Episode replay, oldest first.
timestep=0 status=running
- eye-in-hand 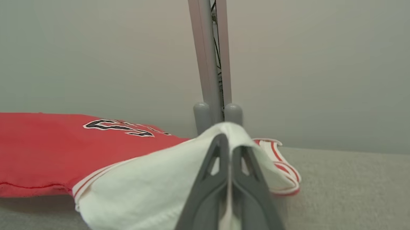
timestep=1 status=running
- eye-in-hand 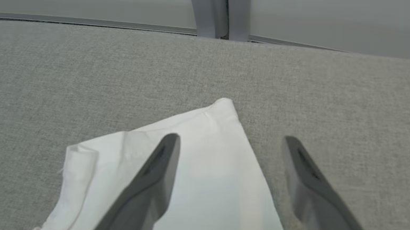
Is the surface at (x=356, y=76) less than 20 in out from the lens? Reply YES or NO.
YES
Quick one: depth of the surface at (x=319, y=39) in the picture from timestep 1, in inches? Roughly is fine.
20
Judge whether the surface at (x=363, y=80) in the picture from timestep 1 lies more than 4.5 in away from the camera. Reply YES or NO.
YES
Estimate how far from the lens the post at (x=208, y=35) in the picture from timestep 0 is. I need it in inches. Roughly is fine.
19
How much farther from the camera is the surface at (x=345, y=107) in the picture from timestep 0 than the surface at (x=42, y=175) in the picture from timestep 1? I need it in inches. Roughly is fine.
13
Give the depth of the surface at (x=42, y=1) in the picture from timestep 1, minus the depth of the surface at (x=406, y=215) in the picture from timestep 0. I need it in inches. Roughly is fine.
16
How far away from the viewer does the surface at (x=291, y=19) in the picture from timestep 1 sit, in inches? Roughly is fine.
19
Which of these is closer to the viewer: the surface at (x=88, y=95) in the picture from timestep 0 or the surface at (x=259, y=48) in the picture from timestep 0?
surface at (x=259, y=48) in the picture from timestep 0
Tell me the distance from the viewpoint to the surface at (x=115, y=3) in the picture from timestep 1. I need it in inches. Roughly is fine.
22
